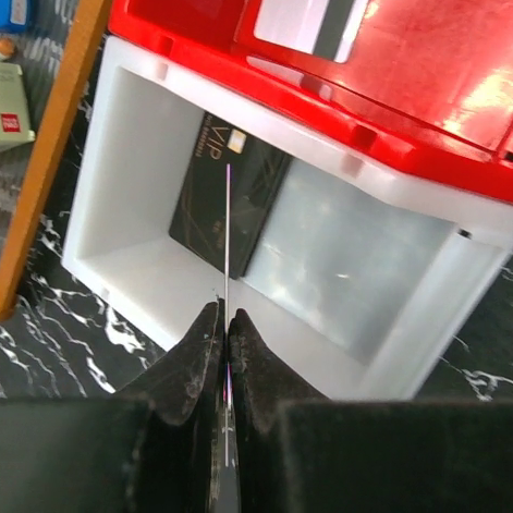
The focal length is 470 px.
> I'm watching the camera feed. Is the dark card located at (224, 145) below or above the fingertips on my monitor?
above
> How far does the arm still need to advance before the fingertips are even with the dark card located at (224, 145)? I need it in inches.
about 5.4 inches
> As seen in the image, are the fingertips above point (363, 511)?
yes
